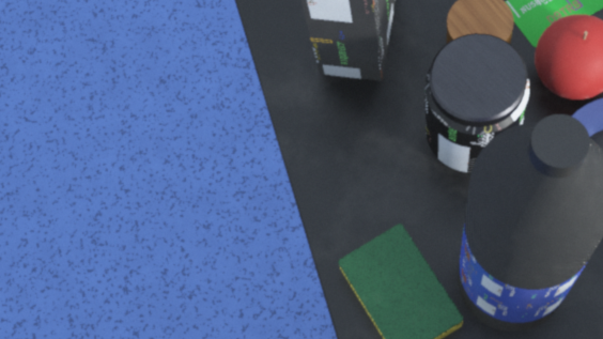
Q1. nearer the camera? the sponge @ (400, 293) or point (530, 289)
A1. point (530, 289)

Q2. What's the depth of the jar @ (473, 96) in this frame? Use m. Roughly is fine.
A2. 0.71 meters

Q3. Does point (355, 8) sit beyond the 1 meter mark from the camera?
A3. no

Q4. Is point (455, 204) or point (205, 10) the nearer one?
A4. point (455, 204)

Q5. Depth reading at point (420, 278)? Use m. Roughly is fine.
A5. 0.76 meters

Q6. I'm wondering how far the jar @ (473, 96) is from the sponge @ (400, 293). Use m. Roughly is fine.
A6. 0.17 meters

